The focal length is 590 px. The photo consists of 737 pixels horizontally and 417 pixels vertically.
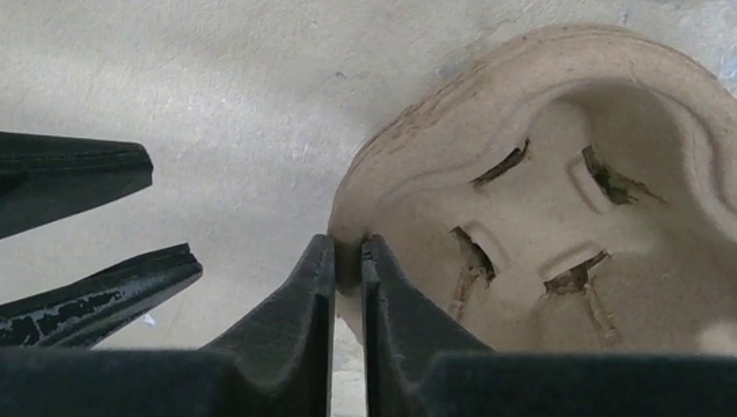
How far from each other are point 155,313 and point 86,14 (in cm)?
12.6

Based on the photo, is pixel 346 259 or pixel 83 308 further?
pixel 346 259

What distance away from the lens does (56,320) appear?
102 millimetres

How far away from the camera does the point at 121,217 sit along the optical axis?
9.23 inches

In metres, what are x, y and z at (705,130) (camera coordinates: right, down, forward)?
(0.073, -0.017, 0.128)

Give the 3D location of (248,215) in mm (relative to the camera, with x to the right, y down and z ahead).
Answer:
(-47, 3, 228)

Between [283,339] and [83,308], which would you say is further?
[83,308]

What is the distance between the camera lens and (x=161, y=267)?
0.123 meters

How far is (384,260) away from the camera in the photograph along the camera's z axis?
0.123 meters

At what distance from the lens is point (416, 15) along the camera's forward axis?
0.621 feet

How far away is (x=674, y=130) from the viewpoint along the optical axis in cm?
13.3

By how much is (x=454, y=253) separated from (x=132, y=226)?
0.432 feet

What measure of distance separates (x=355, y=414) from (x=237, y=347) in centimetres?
20.1

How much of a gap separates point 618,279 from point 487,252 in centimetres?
4.0

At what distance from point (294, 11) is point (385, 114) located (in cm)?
4.6

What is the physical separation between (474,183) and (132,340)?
173 mm

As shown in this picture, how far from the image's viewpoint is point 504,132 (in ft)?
0.438

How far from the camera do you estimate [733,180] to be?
130 mm

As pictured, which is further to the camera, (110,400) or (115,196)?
(115,196)

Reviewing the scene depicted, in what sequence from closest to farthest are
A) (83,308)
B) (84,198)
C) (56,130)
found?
(83,308) → (84,198) → (56,130)

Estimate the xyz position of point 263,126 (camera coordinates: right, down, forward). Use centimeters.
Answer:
(-3.8, -3.0, 21.1)

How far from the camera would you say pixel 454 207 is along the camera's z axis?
0.185 m

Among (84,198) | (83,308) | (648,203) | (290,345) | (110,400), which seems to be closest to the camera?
(110,400)
